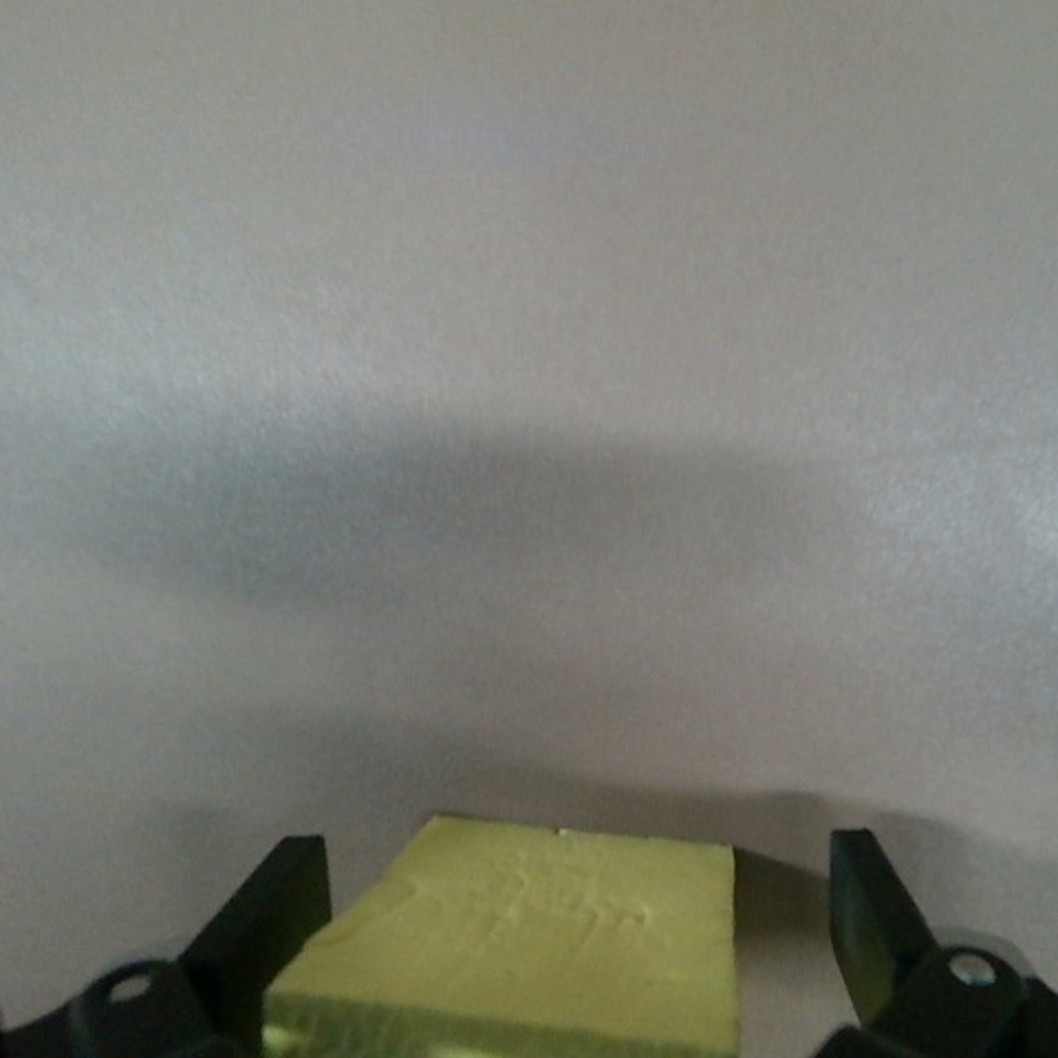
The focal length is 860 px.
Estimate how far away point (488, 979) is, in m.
0.113
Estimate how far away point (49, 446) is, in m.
0.176
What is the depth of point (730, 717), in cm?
16.2
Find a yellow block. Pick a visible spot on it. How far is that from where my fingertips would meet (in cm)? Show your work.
Where the fingertips would meet: pixel (581, 843), depth ≈ 16.4 cm
Yellow block: pixel (503, 942), depth ≈ 12.3 cm
Forward = object depth − fingertip depth = 12.3 − 16.4 = -4.1 cm
Right of the fingertips ≈ -0.9 cm
Down from the fingertips ≈ 0.0 cm
Distance = √(forward² + right² + down²) = √((-4.1)² + (-0.9)² + 0.0²) = 4.2 cm
